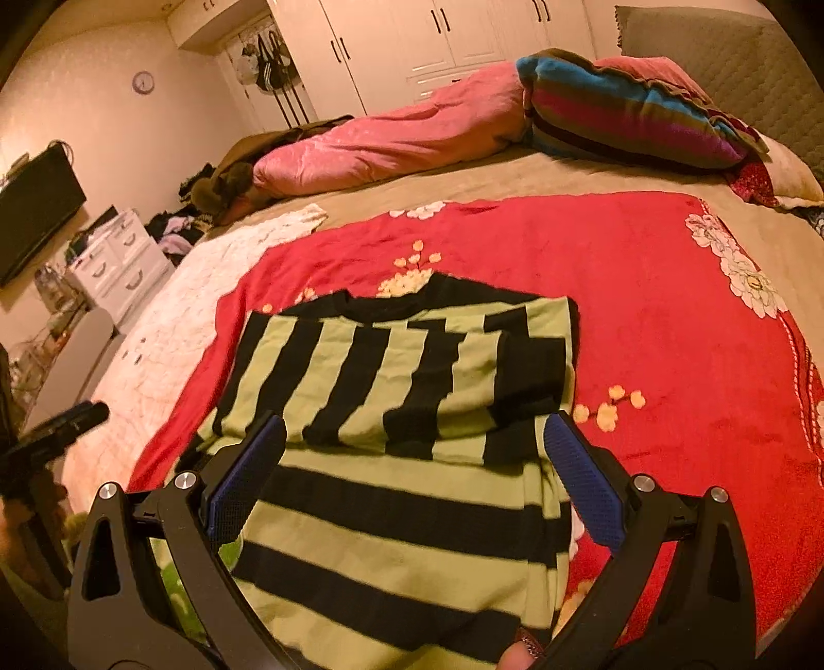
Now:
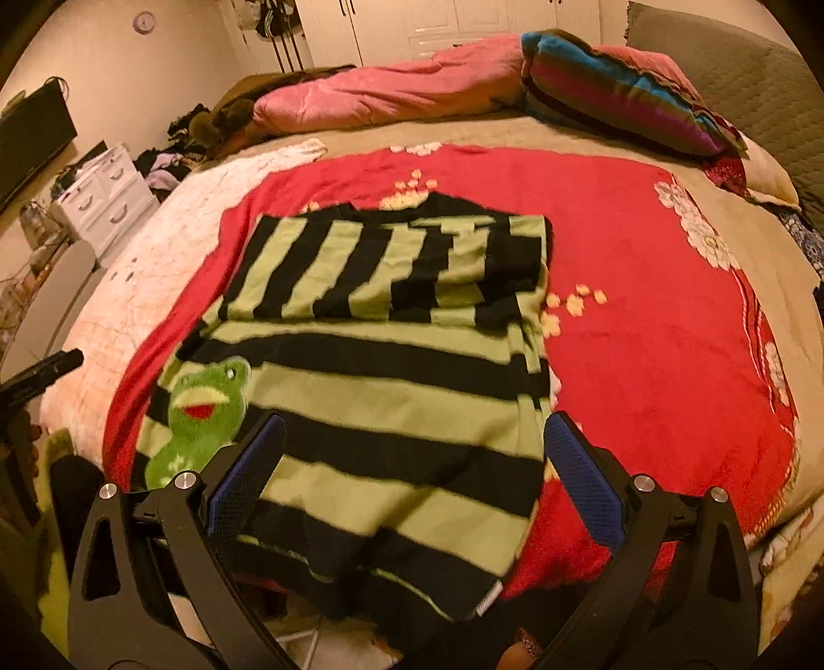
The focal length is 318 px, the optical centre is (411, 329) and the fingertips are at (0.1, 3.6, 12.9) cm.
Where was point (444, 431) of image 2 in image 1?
[443, 595]
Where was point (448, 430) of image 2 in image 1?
[448, 595]
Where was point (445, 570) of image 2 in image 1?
out of view
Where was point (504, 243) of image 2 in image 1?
[519, 351]
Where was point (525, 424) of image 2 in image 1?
[533, 592]
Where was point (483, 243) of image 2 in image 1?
[492, 353]
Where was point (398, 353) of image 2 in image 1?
[393, 502]
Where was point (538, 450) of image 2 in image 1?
[546, 619]
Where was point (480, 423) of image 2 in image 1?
[484, 588]
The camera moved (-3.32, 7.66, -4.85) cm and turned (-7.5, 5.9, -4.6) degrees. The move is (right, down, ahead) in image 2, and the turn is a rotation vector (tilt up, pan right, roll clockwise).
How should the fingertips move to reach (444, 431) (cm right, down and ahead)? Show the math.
In image 1: (443, 595)
Lens distortion: too large to triangulate
Depth by eye ≈ 21.9 cm
Right of the camera ≈ 2.3 cm
Down from the camera ≈ 7.3 cm
Offset = (right, down, depth) - fingertips = (2.3, 7.3, 21.9) - (0.1, 3.6, 12.9) = (2.2, 3.7, 9.0) cm
Between the fingers? no
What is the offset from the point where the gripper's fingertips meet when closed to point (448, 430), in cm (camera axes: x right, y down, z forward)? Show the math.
In image 1: (448, 595)
Lens distortion: too large to triangulate
Depth by eye ≈ 21.8 cm
Right of the camera ≈ 2.7 cm
Down from the camera ≈ 7.3 cm
Offset = (right, down, depth) - fingertips = (2.7, 7.3, 21.8) - (0.1, 3.6, 12.9) = (2.6, 3.7, 8.9) cm
Between the fingers? no
